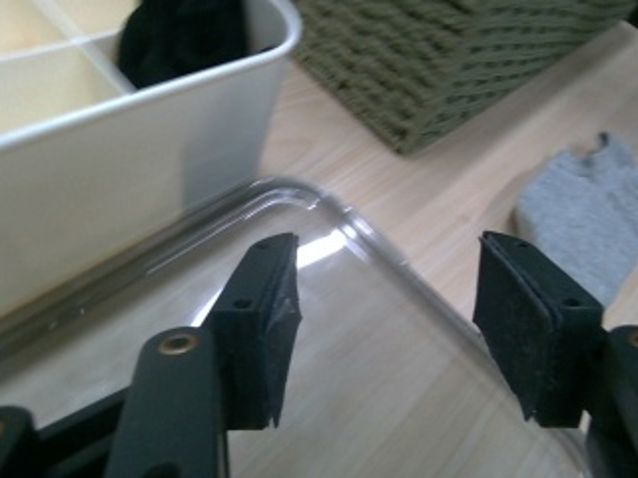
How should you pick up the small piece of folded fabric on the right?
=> Pinch it gently and lift.
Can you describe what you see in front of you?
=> A clear, shallow tray sits on a light wooden surface, between the dark jaws of the gripper. Behind it are a white divided bin with something black inside and a woven basket. A small piece of folded fabric lies on the right.
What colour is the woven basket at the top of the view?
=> Olive green
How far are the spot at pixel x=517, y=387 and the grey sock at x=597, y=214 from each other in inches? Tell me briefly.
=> Straight line: 8.7 in.
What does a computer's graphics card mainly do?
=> It processes and renders the images shown on the screen.
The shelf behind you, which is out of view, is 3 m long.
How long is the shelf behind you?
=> 3 m
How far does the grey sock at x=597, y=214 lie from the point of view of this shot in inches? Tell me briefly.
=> It's about 9.9 in away.
